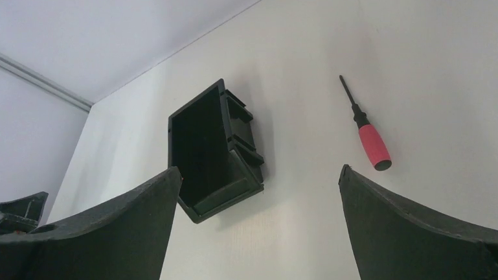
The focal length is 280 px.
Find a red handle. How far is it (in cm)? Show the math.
Location: (372, 140)
Opposite edges: (364, 126), (385, 169)
Apparent size = sqrt((385 - 364)^2 + (169 - 126)^2) = 48 px
True size: about 5.3 cm
Distance = focal length * true size / apparent size = 280 * 5.3 / 48 = 30.9 cm
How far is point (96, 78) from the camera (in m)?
0.873
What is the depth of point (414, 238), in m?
0.077
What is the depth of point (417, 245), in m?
0.075
